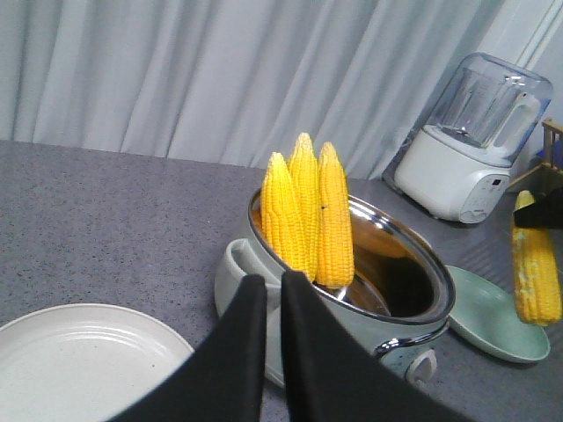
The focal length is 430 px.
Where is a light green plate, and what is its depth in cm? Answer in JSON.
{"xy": [484, 316], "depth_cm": 70.5}
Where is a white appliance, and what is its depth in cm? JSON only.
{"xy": [454, 167], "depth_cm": 95.4}
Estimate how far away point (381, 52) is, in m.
0.879
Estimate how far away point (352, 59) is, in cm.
85.6
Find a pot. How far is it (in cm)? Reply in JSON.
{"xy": [398, 302], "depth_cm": 52.1}
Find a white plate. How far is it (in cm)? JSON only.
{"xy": [76, 362], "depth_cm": 38.0}
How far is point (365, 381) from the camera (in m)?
0.069
